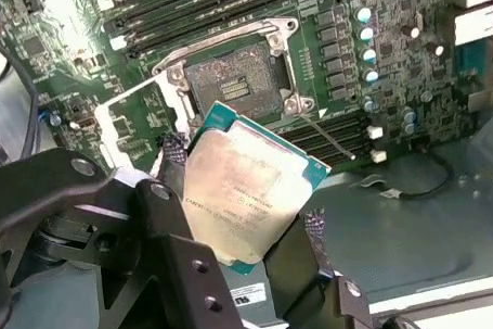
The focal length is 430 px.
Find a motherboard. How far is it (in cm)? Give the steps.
Pixel: (346, 57)
Edge pixels: (30, 70), (485, 70)
Span in pixels = 485 − 30 = 455 px
True span ≈ 31.1 cm
Distance from the camera = focal length × true span ÷ span in pixels = 430 × 31.1 ÷ 455 = 29.4 cm
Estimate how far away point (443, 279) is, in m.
0.227
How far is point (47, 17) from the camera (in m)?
0.283
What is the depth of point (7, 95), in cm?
32.7
